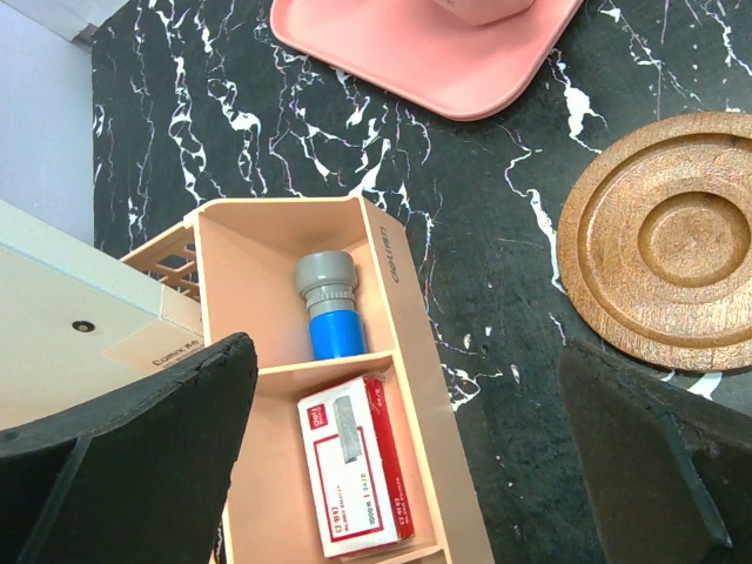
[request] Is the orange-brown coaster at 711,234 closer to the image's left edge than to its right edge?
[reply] no
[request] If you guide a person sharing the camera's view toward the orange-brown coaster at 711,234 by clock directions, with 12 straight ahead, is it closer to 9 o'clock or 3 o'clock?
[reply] 3 o'clock
